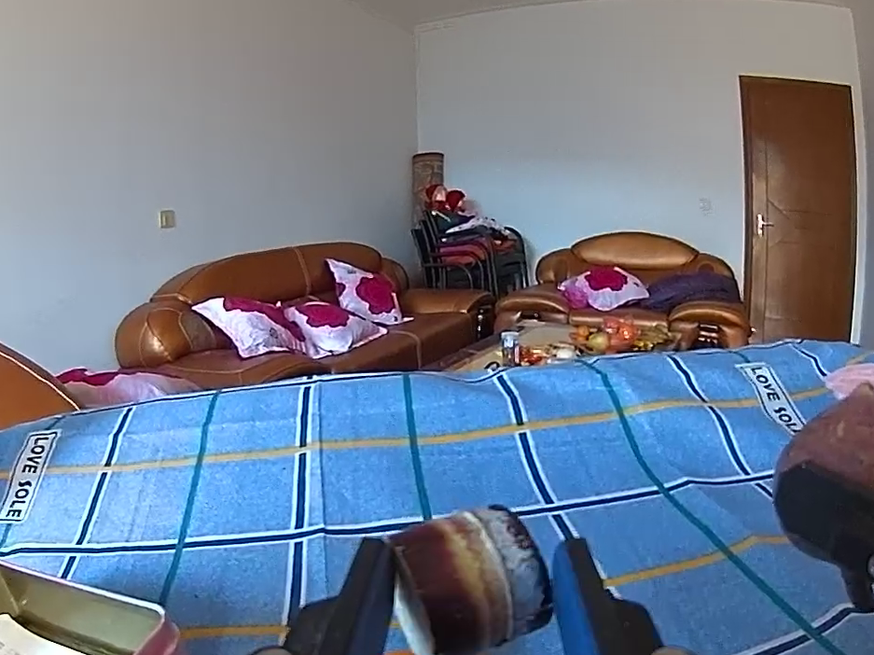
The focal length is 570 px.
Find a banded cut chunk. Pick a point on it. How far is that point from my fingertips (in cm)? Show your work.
Where the fingertips would meet: pixel (471, 559), depth ≈ 13.1 cm
Banded cut chunk: pixel (470, 589), depth ≈ 11.4 cm
Forward = object depth - fingertip depth = 11.4 - 13.1 = -1.7 cm
Right of the fingertips ≈ 0.0 cm
Down from the fingertips ≈ 0.2 cm
Straight-line distance = √(forward² + right² + down²) = √((-1.7)² + 0.0² + 0.2²) = 1.7 cm
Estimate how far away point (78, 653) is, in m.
0.217
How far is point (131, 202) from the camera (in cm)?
219.5
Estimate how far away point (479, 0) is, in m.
3.615
